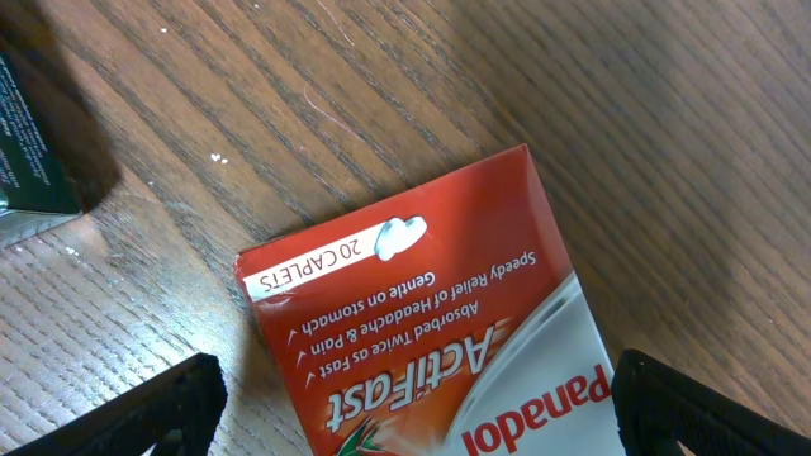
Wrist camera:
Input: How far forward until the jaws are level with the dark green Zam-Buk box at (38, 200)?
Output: Looks like 0.016 meters.
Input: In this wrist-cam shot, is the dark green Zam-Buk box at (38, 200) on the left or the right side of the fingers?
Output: Pretty sure it's left.
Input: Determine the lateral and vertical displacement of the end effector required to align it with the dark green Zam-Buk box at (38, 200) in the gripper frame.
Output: Go 0.085 meters to the left and 0.037 meters up.
